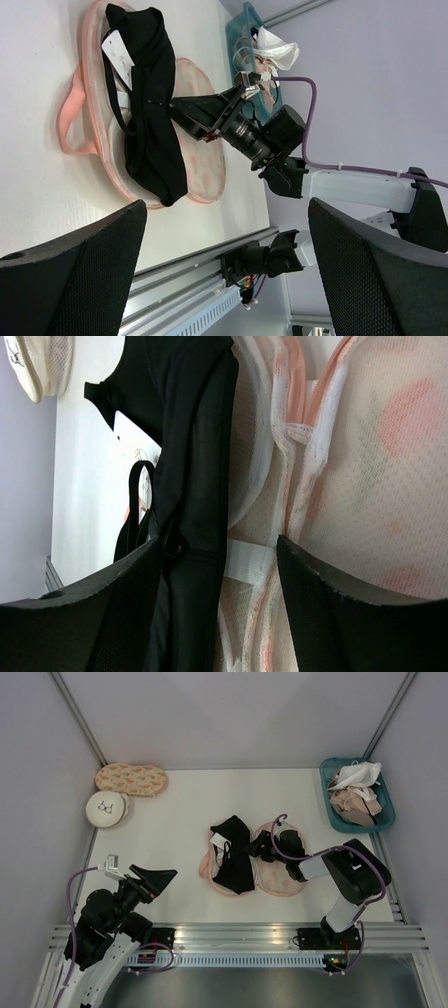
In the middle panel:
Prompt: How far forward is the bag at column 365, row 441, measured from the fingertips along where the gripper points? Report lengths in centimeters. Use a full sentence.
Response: Looking down the gripper's axis, the fingertips are behind the bag at column 365, row 441 by 1.9 cm.

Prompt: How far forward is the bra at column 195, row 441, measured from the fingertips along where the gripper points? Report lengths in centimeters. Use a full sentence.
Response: Looking down the gripper's axis, the fingertips are behind the bra at column 195, row 441 by 3.4 cm.

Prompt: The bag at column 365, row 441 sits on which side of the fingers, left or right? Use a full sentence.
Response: With the gripper as reference, the bag at column 365, row 441 sits to the right.

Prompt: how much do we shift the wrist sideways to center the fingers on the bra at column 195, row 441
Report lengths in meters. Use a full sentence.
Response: The lateral offset of the bra at column 195, row 441 from the gripper fingertips is 0.012 m to the left.

